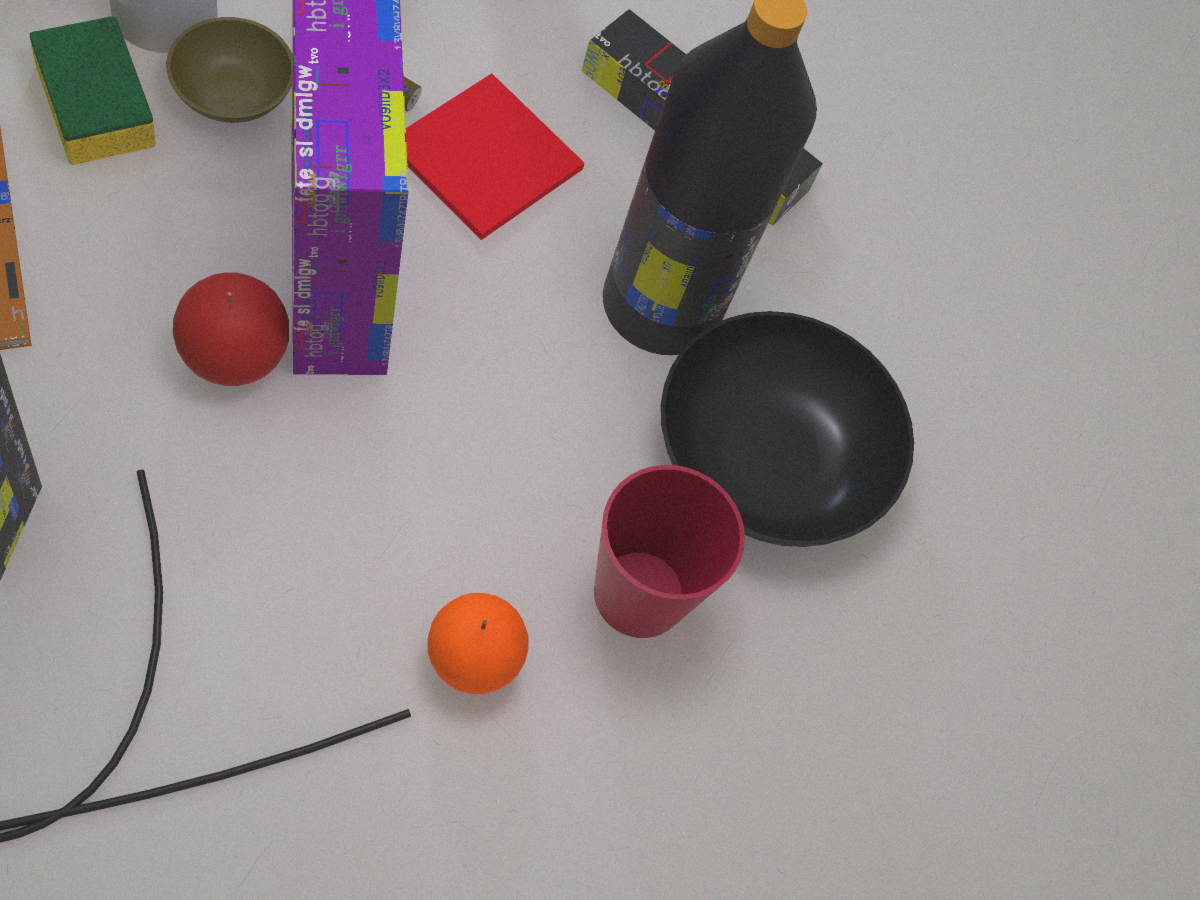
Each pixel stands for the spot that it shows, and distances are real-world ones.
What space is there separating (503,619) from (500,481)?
129 mm

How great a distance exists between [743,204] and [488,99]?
30.1 centimetres

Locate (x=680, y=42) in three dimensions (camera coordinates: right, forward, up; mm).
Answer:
(63, 1269, 319)

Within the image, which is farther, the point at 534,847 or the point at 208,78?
the point at 208,78

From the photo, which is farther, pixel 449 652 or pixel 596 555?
pixel 596 555

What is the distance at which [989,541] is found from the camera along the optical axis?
1121 millimetres

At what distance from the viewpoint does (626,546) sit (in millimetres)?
1055

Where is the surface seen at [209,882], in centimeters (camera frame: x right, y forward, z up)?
(-22.4, 93.3, -24.9)

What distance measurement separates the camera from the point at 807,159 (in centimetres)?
119.3

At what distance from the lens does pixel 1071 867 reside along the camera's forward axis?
1.028 metres

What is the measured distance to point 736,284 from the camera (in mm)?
1089

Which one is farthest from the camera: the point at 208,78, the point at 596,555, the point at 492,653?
the point at 208,78

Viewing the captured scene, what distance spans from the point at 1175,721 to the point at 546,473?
45.2 centimetres

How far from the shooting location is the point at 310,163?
903 mm

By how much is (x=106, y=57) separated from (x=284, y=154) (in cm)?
13.7

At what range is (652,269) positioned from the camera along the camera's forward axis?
105.9 cm

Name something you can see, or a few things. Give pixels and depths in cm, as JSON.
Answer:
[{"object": "cup", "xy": [664, 548], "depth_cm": 105.7}, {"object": "sponge", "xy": [93, 90], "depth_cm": 111.5}]

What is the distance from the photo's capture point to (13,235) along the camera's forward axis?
1082mm
